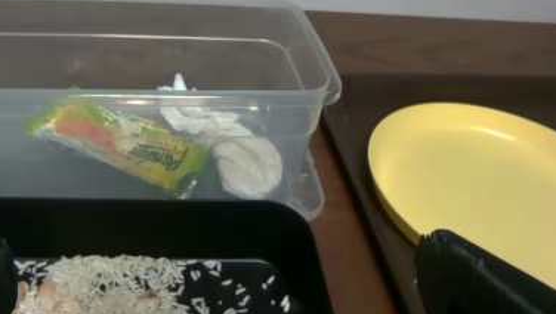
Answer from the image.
Measured sideways from the fingers, the position of the plate seen at x=484, y=176 is 20.2 centimeters to the right.
The forward offset of the plate seen at x=484, y=176 from the gripper's fingertips along the gripper's axis is 22.1 centimeters.
